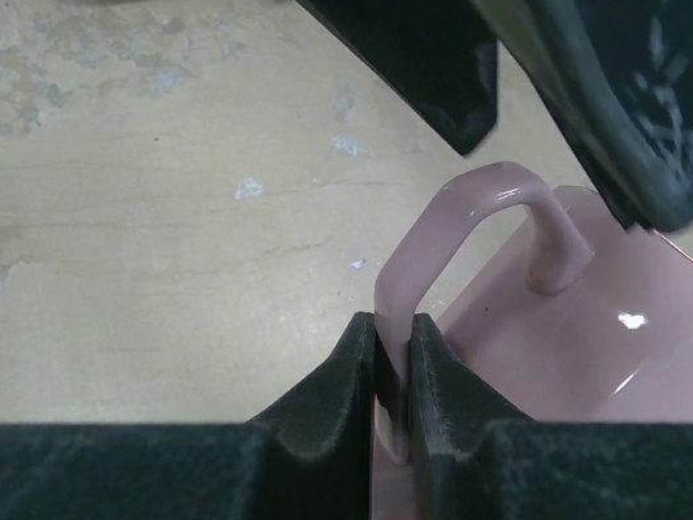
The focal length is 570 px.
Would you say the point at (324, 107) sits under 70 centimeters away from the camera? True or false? true
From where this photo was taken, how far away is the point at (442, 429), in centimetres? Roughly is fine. 7
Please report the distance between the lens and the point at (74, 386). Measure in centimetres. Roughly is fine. 30
